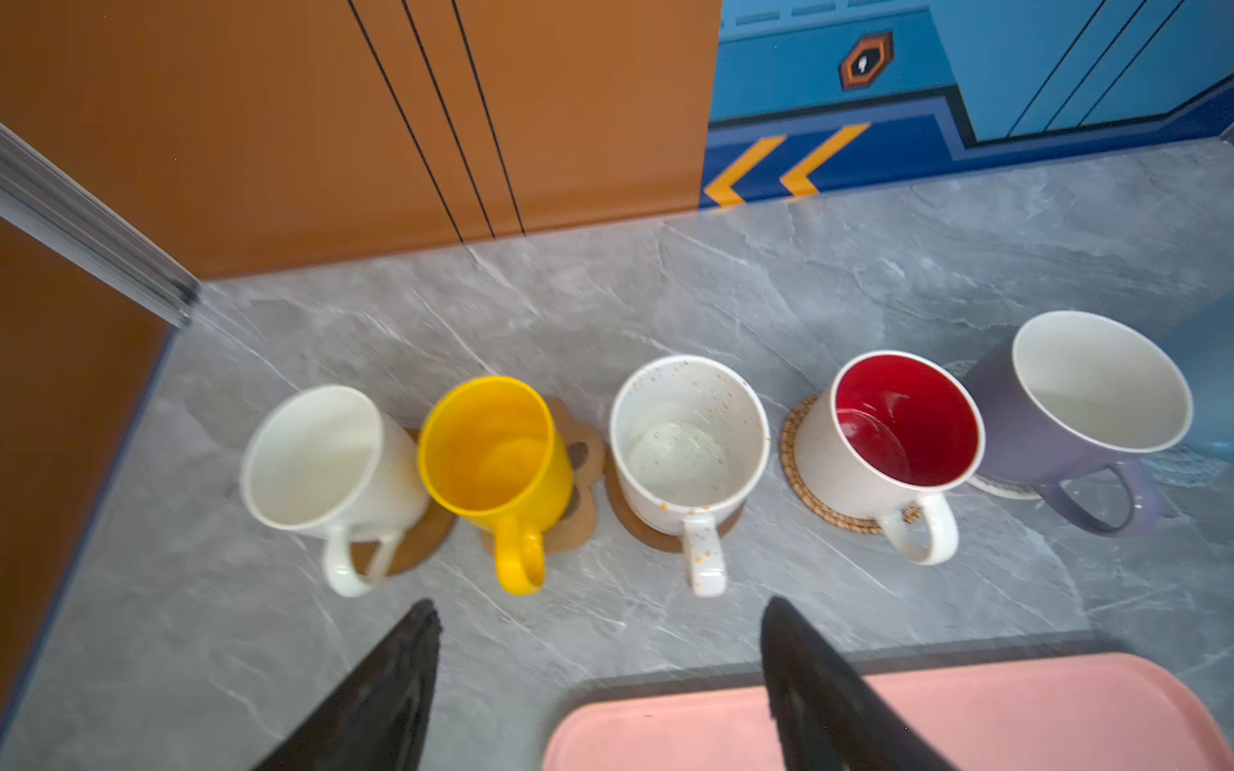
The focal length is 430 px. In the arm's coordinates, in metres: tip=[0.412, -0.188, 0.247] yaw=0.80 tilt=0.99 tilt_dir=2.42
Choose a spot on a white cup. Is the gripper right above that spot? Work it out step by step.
White cup: pixel (319, 437)
Going straight down, the gripper lands at: (621, 641)
Error right in the image ≈ -0.201 m
Error up in the image ≈ 0.114 m
Image right, in the arm's axes = (cos(yaw), sin(yaw)) = (cos(0.80), sin(0.80)) = (0.697, 0.717)
Image up, in the arm's axes = (-sin(yaw), cos(yaw)) = (-0.717, 0.697)
Move = error right * image right + error up * image up = -0.201 * (0.697, 0.717) + 0.114 * (-0.717, 0.697) = (-0.222, -0.065) m
Target = tip + move = (0.412, -0.188) + (-0.222, -0.065) = (0.190, -0.253) m
Length of the move = sqrt((-0.222)^2 + (-0.065)^2) = 0.231 m
Lined up (within 0.02 m)? 0.231 >= 0.02, so no
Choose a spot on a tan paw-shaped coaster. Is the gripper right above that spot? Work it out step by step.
Tan paw-shaped coaster: pixel (572, 531)
Going straight down, the gripper lands at: (621, 641)
Error right in the image ≈ -0.036 m
Error up in the image ≈ 0.067 m
Image right, in the arm's axes = (cos(yaw), sin(yaw)) = (cos(0.80), sin(0.80)) = (0.697, 0.717)
Image up, in the arm's axes = (-sin(yaw), cos(yaw)) = (-0.717, 0.697)
Move = error right * image right + error up * image up = -0.036 * (0.697, 0.717) + 0.067 * (-0.717, 0.697) = (-0.073, 0.021) m
Target = tip + move = (0.412, -0.188) + (-0.073, 0.021) = (0.339, -0.167) m
Length of the move = sqrt((-0.073)^2 + 0.021^2) = 0.076 m
Lined up (within 0.02 m)? 0.076 >= 0.02, so no
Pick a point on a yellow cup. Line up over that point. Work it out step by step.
Yellow cup: pixel (508, 443)
Going straight down, the gripper lands at: (621, 641)
Error right in the image ≈ -0.087 m
Error up in the image ≈ 0.129 m
Image right, in the arm's axes = (cos(yaw), sin(yaw)) = (cos(0.80), sin(0.80)) = (0.697, 0.717)
Image up, in the arm's axes = (-sin(yaw), cos(yaw)) = (-0.717, 0.697)
Move = error right * image right + error up * image up = -0.087 * (0.697, 0.717) + 0.129 * (-0.717, 0.697) = (-0.153, 0.028) m
Target = tip + move = (0.412, -0.188) + (-0.153, 0.028) = (0.259, -0.160) m
Length of the move = sqrt((-0.153)^2 + 0.028^2) = 0.156 m
Lined up before the move (within 0.02 m)? 0.156 >= 0.02, so no
